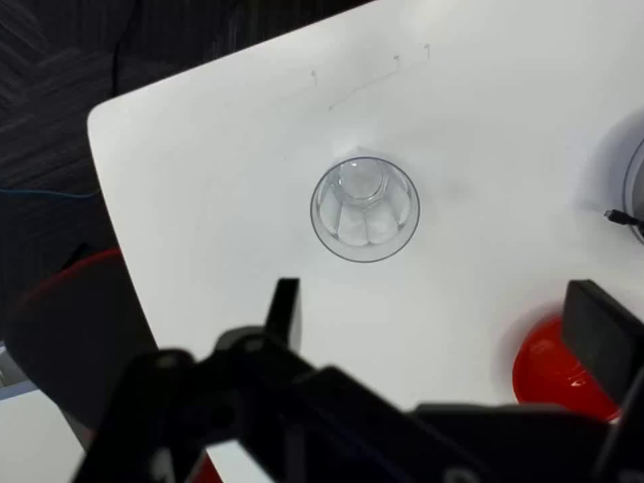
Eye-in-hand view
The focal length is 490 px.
Input: Tell me the distance between the camera and the spot at column 494, row 27.
a. 31.1 inches
b. 19.6 inches
Output: b
Input: Tell me the distance between the camera and the spot at column 366, row 94.
a. 20.9 inches
b. 12.7 inches
Output: a
Input: Tell me the distance between the camera and the spot at column 525, row 352.
a. 81.8 inches
b. 152.8 inches
c. 23.4 inches
d. 43.8 inches
Output: c
Input: Tell me the distance between the camera and the spot at column 300, row 202.
a. 41.5 inches
b. 6.8 inches
c. 12.5 inches
d. 22.7 inches
Output: d
